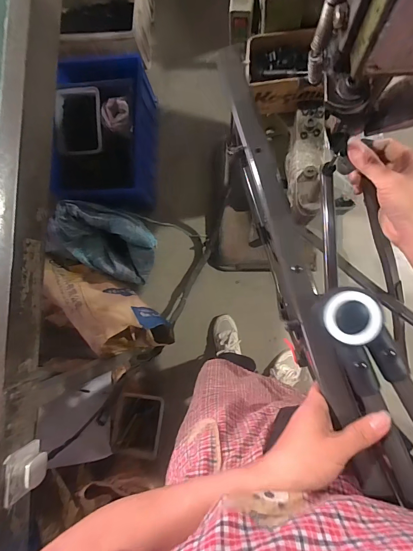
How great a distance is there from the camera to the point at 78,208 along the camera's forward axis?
1.211 m

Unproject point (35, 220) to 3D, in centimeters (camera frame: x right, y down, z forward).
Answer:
(-33.7, -10.7, 67.0)

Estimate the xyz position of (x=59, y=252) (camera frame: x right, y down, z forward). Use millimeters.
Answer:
(-579, -91, 1339)

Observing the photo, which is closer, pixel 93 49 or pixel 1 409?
pixel 1 409

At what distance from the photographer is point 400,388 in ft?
1.084

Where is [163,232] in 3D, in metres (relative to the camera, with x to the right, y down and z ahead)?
(-0.174, -0.177, 1.387)

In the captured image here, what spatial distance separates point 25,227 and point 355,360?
602mm

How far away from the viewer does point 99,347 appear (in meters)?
1.012

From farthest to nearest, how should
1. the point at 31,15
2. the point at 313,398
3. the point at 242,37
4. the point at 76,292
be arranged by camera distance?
the point at 76,292
the point at 31,15
the point at 242,37
the point at 313,398

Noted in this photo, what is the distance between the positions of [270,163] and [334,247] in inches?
4.99

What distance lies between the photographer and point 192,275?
4.234ft

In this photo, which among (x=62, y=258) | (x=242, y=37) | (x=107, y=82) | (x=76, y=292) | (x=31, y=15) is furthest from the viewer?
(x=62, y=258)

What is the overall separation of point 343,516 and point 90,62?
55.09 inches

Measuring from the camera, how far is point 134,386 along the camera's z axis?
1.332 m

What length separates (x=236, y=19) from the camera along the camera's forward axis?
1.814ft

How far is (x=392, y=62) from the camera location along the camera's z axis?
0.576 ft

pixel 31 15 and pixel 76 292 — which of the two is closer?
pixel 31 15

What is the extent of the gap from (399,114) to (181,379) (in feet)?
3.908

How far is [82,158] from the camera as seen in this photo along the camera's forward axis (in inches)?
49.78

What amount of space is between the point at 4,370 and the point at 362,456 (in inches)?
22.01

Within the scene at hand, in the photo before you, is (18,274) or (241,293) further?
(241,293)

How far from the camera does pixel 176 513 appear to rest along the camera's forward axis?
1.015ft

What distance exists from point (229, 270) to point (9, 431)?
914mm
